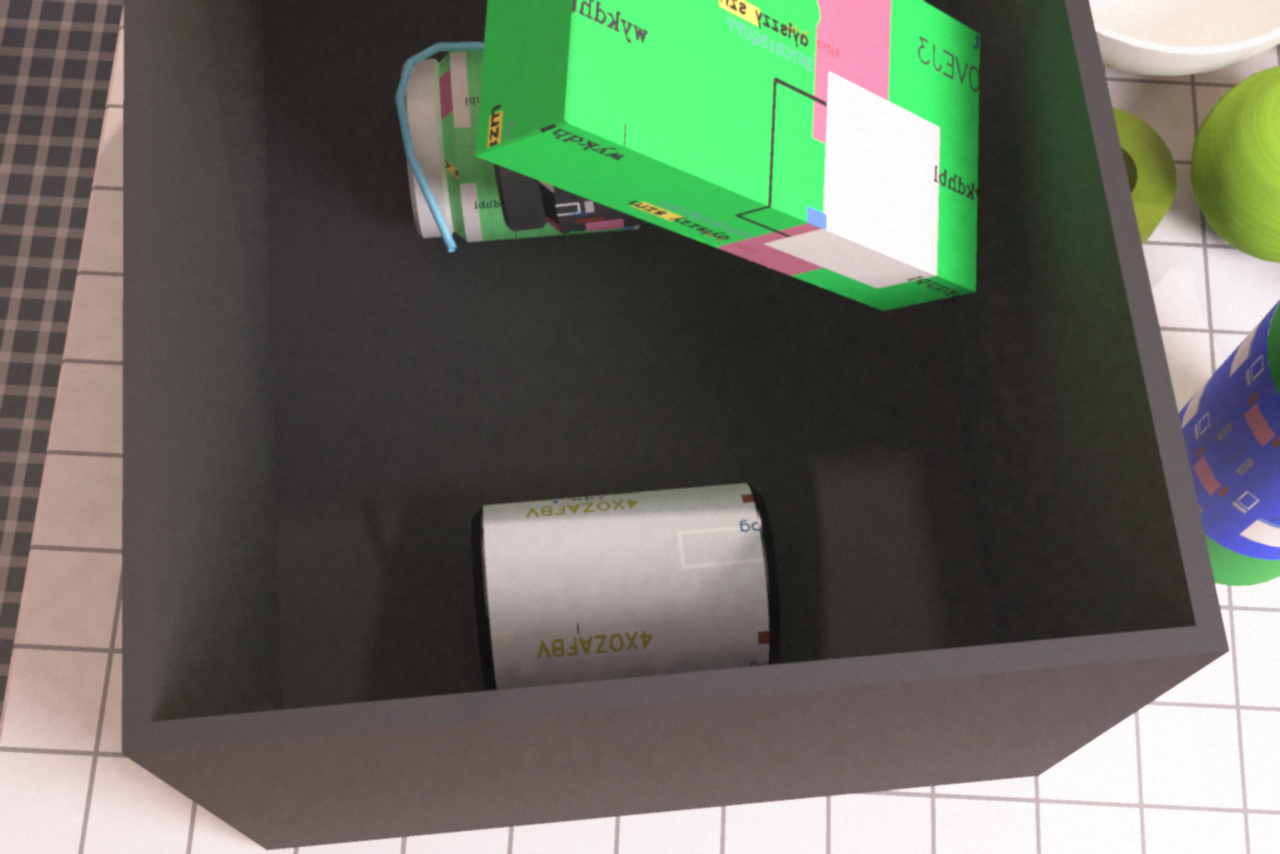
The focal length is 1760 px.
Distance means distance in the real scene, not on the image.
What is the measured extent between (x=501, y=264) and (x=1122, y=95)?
29.2 centimetres

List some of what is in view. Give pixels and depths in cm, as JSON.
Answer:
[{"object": "can", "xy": [624, 586], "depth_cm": 63.1}]

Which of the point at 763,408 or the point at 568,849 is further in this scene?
the point at 763,408

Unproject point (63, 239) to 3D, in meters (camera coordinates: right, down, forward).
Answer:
(-0.515, -0.167, 1.567)

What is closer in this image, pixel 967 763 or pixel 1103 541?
pixel 1103 541

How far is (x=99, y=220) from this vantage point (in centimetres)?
75.9

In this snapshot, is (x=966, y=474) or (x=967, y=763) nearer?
(x=967, y=763)

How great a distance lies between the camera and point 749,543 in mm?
637

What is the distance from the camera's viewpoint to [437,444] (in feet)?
2.378

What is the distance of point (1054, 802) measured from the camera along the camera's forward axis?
0.684 metres

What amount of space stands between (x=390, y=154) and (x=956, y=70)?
28.4cm

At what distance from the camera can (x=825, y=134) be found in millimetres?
532

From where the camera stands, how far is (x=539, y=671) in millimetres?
637

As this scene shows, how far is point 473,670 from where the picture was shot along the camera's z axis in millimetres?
693

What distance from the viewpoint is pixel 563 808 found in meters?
0.642

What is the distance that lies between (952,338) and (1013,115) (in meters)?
0.138

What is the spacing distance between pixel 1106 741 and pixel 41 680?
420mm

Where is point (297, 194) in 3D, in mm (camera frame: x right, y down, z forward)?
(-149, -101, 763)
